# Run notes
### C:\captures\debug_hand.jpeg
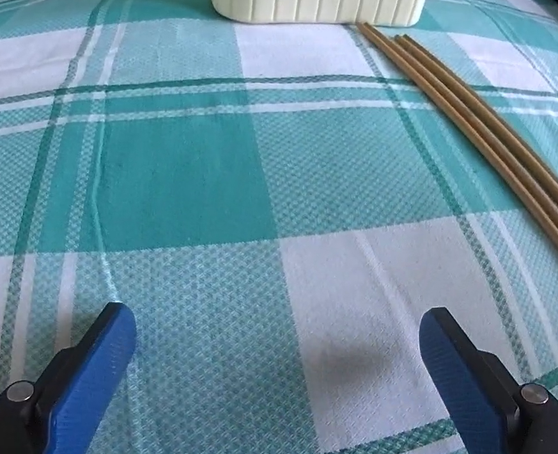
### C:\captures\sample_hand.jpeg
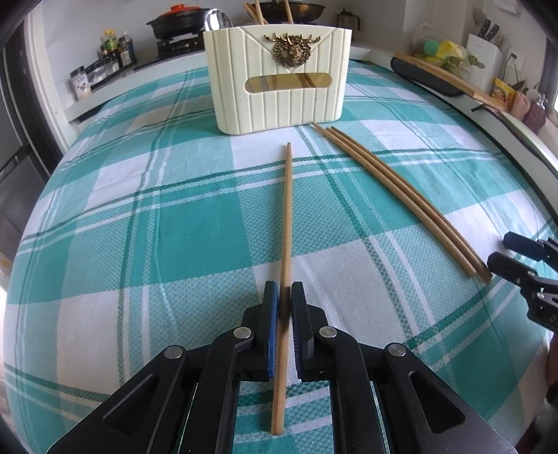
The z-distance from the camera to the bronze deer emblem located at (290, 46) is 0.165 m.
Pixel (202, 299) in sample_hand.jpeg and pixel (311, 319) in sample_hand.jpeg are 0.070 m apart.
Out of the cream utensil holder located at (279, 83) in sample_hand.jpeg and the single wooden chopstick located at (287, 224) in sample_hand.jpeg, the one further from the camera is the cream utensil holder.
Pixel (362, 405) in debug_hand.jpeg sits 0.110 m from the camera.
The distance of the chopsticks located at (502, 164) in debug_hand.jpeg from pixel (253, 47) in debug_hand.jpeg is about 0.154 m.
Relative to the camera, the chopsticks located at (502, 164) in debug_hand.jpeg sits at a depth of 0.177 m.
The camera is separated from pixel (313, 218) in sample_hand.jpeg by 0.161 m.
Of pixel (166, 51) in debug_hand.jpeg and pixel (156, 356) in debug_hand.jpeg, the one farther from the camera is pixel (166, 51) in debug_hand.jpeg.
